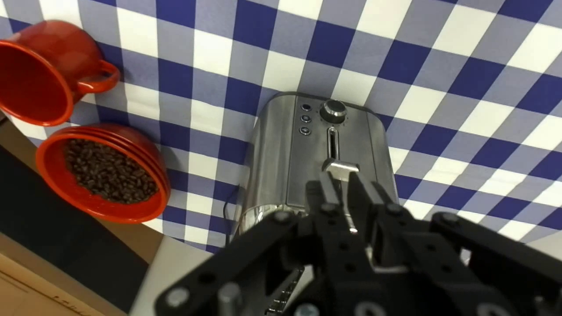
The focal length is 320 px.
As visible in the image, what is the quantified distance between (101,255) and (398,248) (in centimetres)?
97.0

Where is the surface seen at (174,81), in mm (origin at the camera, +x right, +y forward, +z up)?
(-129, 384, 93)

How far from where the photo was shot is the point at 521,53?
1.073 feet

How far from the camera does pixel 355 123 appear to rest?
1.132 ft

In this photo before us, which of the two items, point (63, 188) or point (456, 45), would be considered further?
point (63, 188)

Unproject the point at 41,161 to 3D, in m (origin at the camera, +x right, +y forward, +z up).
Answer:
(-0.305, 0.408, -0.002)

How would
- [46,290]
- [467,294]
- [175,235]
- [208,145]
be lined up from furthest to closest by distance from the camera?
[46,290]
[175,235]
[208,145]
[467,294]

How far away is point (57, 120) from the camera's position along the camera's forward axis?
1.162 ft

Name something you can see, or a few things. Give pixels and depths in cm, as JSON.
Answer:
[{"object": "round knob", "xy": [333, 111], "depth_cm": 33.0}, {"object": "lever", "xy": [342, 166], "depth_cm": 27.7}]

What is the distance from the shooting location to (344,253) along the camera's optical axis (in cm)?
9.5

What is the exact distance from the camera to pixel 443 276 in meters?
0.086

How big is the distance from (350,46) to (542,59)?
19.5cm

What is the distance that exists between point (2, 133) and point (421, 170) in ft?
2.937

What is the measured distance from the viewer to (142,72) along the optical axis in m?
0.380

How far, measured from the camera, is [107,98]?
16.09 inches

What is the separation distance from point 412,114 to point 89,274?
0.866 meters

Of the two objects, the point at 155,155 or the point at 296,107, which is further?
the point at 155,155

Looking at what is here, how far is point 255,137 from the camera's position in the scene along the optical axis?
0.353 m
